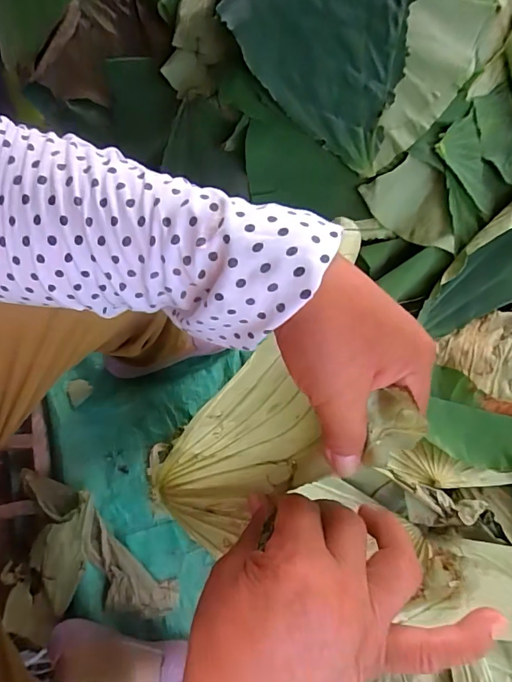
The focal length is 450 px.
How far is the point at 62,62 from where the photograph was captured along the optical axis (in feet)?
2.951

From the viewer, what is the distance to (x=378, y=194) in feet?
2.463

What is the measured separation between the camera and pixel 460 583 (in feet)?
0.828

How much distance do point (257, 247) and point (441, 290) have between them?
0.631m

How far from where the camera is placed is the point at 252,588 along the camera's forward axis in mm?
217

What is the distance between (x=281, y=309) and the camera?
22.2cm

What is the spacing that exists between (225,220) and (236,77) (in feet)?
1.971

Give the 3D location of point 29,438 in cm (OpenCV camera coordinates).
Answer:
(-37.2, 15.7, 67.5)

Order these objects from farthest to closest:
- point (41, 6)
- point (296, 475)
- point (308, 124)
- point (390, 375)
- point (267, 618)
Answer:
point (41, 6)
point (308, 124)
point (296, 475)
point (390, 375)
point (267, 618)

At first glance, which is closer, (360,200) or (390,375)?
(390,375)

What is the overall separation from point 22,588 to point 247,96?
0.834 metres

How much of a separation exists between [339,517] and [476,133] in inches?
27.33

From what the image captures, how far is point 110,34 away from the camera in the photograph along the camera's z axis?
907 millimetres

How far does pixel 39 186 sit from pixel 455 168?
0.681m

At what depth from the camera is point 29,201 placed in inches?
8.84

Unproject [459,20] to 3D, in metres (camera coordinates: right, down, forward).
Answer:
(0.270, -0.443, 0.661)

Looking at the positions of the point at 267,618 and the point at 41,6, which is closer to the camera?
the point at 267,618

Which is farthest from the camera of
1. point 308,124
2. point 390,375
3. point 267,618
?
point 308,124

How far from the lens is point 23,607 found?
62.4 cm

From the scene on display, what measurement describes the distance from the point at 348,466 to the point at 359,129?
59.6 cm

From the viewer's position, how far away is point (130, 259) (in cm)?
23.6

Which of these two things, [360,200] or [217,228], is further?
[360,200]

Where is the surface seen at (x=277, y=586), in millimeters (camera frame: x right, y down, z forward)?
(7, 117, 214)
